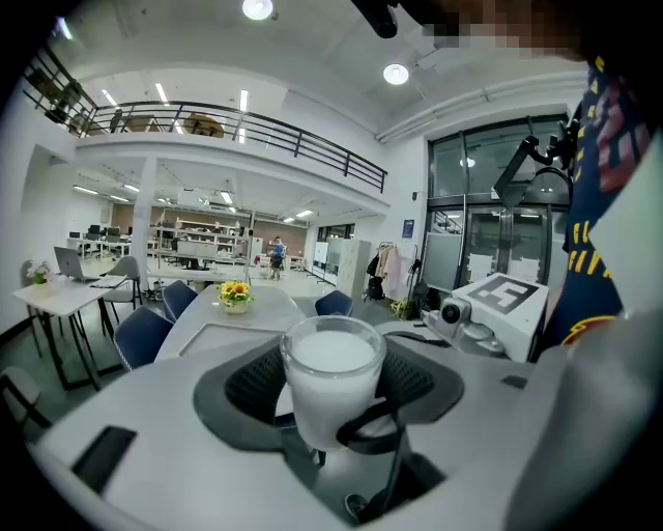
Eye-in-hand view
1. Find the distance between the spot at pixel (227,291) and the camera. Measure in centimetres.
76.7 cm, roughly.
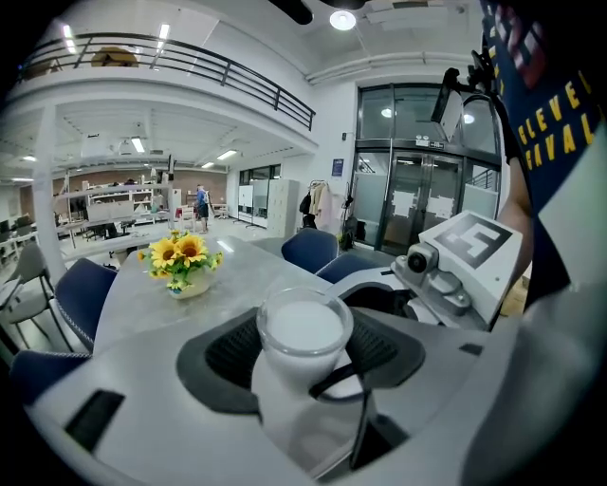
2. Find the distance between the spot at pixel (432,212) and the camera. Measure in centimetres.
254.2 cm, roughly.
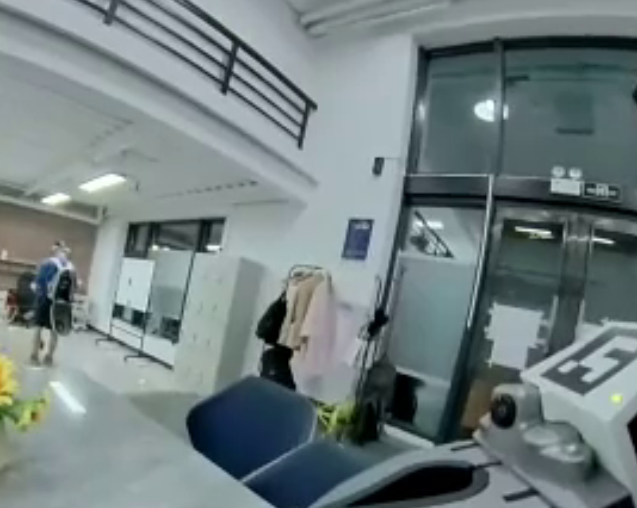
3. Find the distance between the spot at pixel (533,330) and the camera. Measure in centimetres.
323.1 cm, roughly.
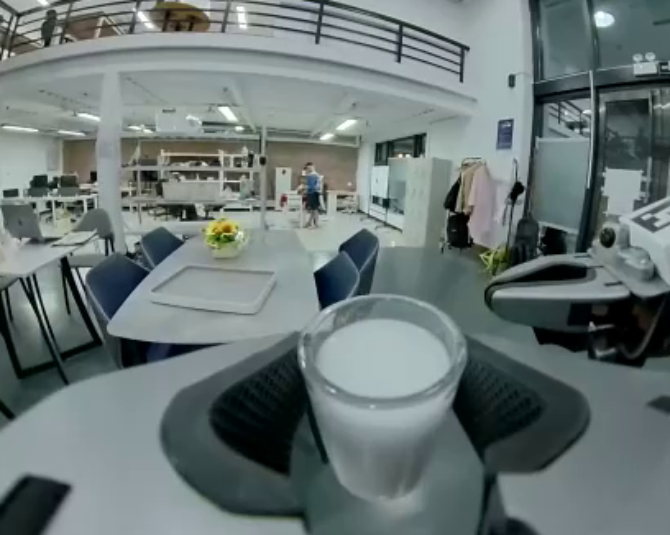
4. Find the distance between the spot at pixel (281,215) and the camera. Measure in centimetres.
622.1 cm, roughly.
